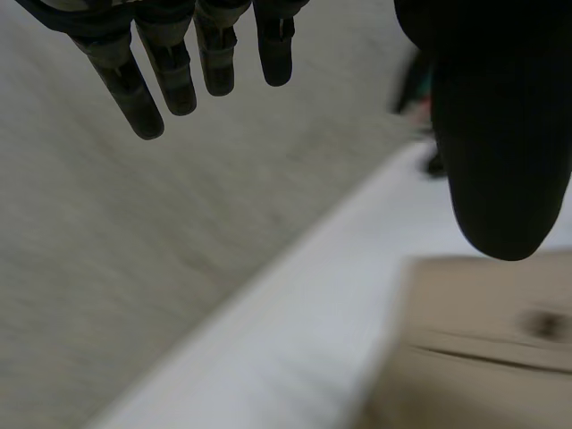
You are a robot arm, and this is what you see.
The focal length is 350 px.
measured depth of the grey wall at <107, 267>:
58.3 cm
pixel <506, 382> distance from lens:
24.1 cm
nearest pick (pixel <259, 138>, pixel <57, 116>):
pixel <57, 116>
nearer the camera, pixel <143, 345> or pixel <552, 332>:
pixel <552, 332>
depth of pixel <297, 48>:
78.0 cm
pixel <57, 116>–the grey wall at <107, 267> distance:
25.8 cm
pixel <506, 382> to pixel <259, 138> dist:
59.6 cm
